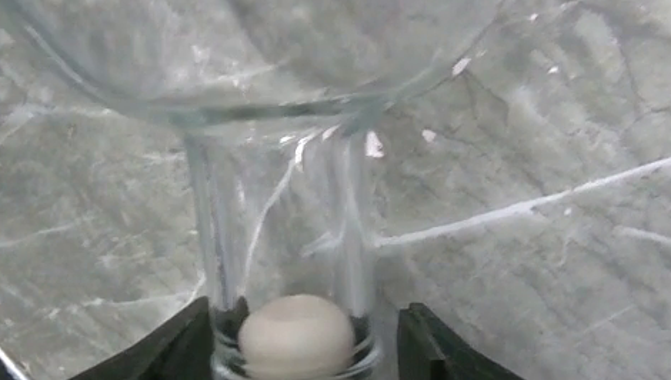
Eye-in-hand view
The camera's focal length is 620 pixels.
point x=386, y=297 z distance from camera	164mm.
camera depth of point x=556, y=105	145mm.
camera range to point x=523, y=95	146mm.
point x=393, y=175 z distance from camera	156mm.
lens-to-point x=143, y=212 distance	174mm.
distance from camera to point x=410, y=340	124mm.
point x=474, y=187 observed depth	153mm.
